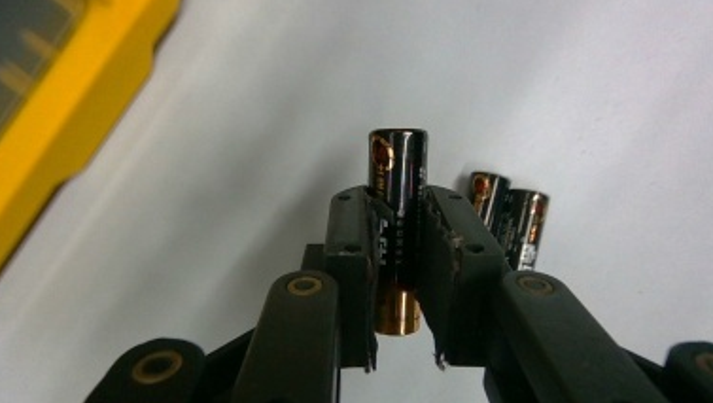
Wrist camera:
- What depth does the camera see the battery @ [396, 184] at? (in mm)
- Around 87 mm.
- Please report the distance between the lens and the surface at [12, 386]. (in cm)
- Around 15.8 cm.
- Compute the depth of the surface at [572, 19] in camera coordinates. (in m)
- Around 0.155 m.
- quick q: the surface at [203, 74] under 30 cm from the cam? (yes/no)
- Yes.
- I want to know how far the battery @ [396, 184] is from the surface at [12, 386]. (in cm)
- Around 17.7 cm.
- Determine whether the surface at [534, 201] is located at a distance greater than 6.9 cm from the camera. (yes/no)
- Yes.
